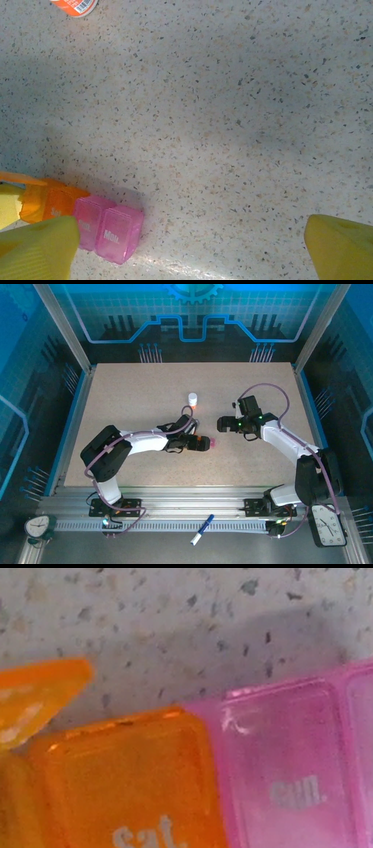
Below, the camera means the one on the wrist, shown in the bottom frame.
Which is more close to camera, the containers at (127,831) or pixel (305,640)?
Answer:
Closer: the containers at (127,831)
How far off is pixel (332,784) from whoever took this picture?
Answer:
The camera is 10.6 cm from pixel (332,784).
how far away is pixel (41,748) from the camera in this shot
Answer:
Its depth is about 8.7 cm.
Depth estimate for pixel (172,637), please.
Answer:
Maybe 11.7 cm.
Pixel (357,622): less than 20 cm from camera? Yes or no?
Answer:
yes
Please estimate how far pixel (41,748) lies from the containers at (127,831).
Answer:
It comes to 1.9 cm.
